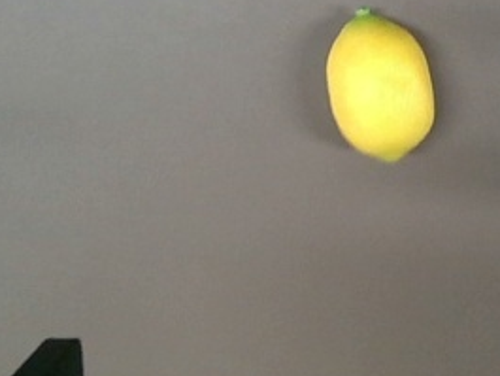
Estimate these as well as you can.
* **the lemon_width:** 2.4 inches
* **the lemon major axis length:** 3.7 inches
